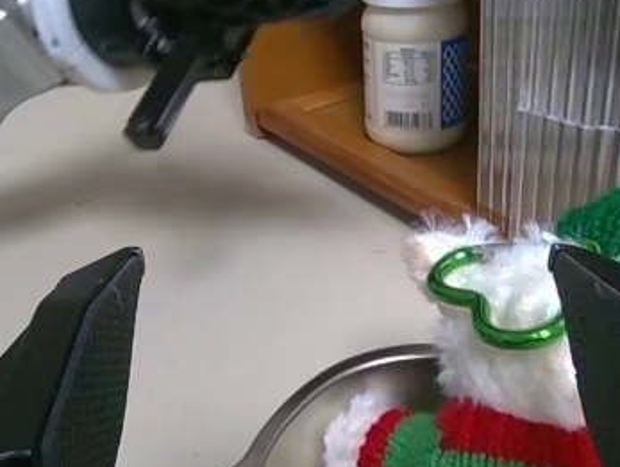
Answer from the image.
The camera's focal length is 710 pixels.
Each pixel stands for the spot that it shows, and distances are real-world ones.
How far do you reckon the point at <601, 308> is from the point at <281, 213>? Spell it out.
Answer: Twelve inches.
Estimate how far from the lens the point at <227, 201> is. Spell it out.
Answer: Sixteen inches.
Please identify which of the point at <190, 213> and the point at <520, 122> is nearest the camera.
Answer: The point at <520, 122>.
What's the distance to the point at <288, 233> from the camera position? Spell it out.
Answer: Fifteen inches.
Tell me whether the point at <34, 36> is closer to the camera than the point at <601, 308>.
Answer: Nope.
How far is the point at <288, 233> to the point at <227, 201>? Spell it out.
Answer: Two inches.
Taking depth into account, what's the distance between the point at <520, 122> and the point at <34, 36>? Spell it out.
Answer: Eight inches.
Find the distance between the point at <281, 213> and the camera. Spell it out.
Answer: Fifteen inches.
